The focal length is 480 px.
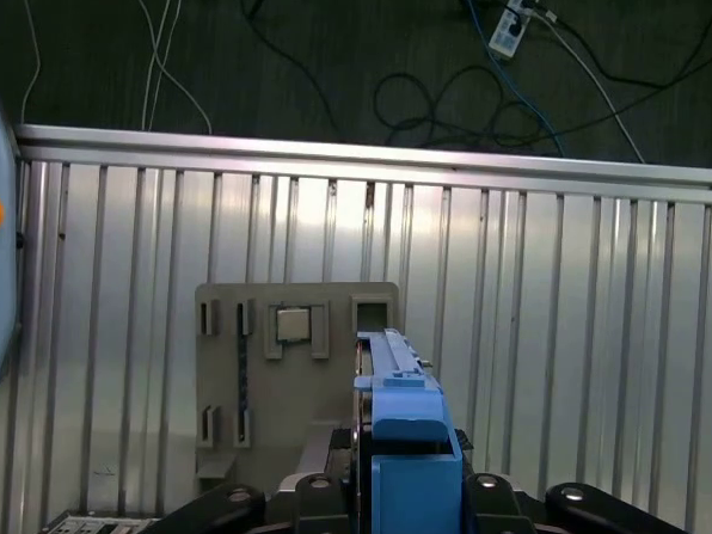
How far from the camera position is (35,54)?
4.451ft

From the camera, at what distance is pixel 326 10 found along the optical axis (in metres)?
1.332

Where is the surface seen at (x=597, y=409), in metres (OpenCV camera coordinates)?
(0.256, 0.150, 0.492)

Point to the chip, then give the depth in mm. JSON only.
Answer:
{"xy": [293, 325], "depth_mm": 478}

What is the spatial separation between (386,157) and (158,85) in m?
1.106

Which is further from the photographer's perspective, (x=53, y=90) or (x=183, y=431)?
(x=53, y=90)

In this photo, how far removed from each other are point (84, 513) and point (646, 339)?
2.022ft

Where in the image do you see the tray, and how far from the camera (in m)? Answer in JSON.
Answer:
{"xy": [258, 419], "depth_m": 0.486}

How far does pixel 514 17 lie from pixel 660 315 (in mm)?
1111

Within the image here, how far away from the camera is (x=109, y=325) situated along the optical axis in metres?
0.496

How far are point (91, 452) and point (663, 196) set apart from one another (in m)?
0.660

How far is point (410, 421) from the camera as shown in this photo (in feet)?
0.392

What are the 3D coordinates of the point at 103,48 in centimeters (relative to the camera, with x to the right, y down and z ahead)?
(-71.9, -62.3, 134.9)

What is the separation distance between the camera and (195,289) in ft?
1.628

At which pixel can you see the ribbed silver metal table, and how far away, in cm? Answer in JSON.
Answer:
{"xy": [582, 335], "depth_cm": 49.4}

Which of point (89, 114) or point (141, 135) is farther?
point (89, 114)

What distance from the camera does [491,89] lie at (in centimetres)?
133.0

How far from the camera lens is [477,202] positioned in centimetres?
49.7

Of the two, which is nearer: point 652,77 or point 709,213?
point 709,213

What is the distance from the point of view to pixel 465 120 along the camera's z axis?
4.360 ft
